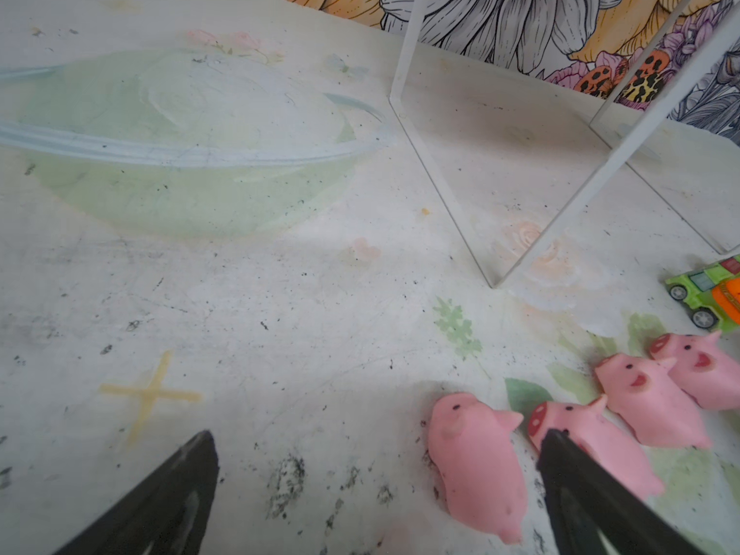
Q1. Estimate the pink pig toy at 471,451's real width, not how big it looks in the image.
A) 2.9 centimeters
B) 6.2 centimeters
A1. A) 2.9 centimeters

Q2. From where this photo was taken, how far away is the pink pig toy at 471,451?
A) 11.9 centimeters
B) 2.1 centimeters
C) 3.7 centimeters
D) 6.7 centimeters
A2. A) 11.9 centimeters

